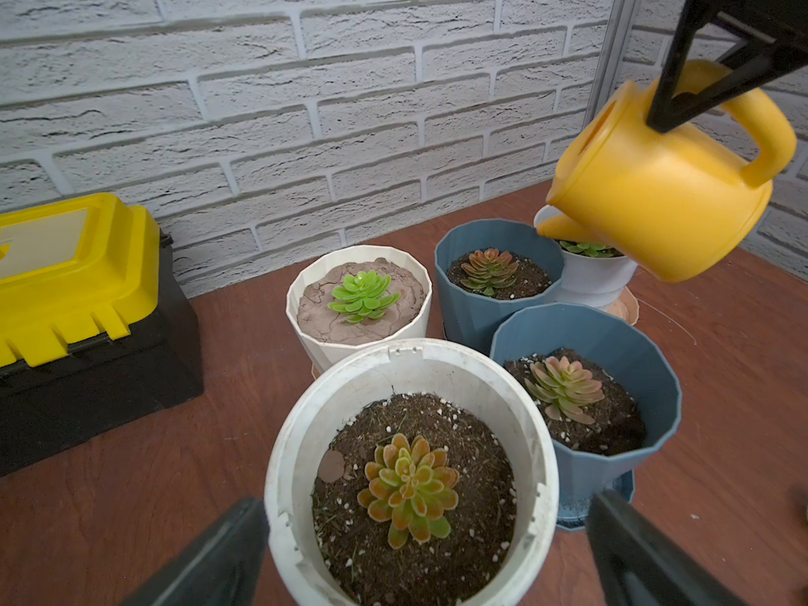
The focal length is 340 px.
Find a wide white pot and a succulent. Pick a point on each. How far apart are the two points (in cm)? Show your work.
Wide white pot: pixel (594, 277), depth ≈ 37.6 cm
Succulent: pixel (409, 495), depth ≈ 20.8 cm
Difference across the image ≈ 24.0 cm
Depth difference = 37.6 - 20.8 = 16.8 cm
Straight-line distance = √(difference across the image² + depth difference²) = √(24.0² + 16.8²) = 29.3 cm
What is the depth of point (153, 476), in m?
0.334
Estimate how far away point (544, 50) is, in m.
0.620
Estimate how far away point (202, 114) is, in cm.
43.0
